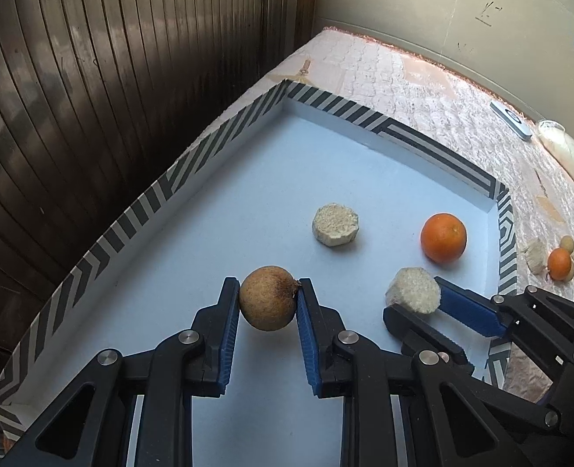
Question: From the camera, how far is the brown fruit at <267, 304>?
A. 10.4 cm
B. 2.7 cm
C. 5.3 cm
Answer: A

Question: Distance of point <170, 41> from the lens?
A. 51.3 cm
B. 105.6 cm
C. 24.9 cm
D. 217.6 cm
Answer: C

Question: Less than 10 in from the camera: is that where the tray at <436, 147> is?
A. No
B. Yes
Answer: B

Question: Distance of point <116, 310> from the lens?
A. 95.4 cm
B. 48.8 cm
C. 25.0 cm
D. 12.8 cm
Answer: D

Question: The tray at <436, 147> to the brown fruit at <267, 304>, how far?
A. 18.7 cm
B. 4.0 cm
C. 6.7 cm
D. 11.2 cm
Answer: A

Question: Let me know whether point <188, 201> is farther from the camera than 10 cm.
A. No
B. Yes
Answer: B

